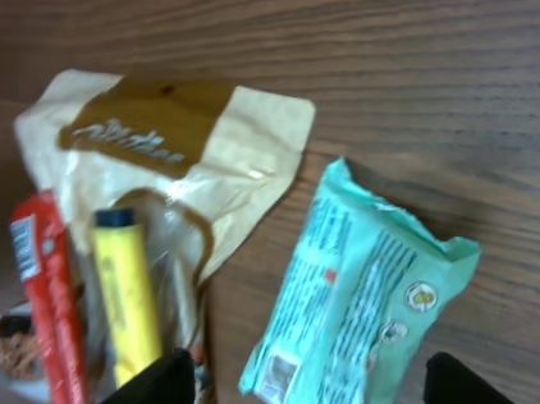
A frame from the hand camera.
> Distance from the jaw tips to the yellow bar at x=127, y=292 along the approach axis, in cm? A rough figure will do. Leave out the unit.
9
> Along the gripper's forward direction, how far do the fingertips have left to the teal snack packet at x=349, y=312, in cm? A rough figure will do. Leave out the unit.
7
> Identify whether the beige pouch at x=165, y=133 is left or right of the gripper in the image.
left
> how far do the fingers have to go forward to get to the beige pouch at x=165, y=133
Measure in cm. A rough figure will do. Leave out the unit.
13
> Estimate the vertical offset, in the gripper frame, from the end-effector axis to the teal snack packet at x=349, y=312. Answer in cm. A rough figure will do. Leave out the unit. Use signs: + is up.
-4
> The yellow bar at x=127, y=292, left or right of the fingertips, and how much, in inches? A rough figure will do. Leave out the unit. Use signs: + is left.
+3
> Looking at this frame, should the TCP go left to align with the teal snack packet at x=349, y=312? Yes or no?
No.
